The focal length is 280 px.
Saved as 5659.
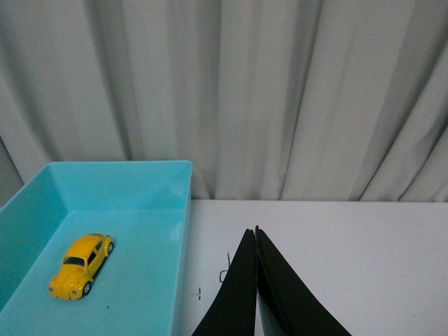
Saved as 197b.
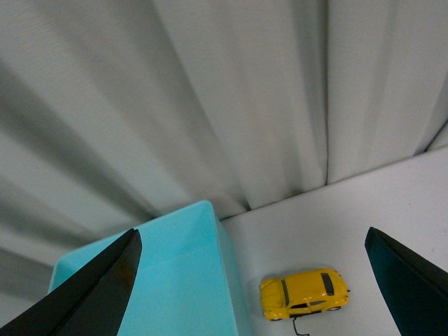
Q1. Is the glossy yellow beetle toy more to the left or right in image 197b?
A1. right

